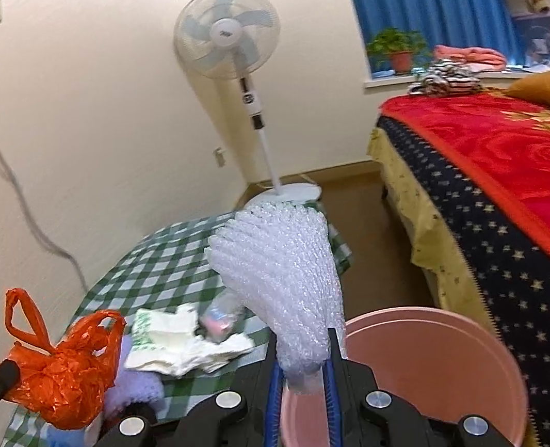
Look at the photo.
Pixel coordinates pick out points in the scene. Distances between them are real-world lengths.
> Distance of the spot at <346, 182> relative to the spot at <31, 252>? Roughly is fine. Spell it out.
one thousand four hundred eighty millimetres
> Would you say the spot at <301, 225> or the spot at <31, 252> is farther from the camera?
the spot at <31, 252>
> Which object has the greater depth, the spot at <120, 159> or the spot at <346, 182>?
the spot at <346, 182>
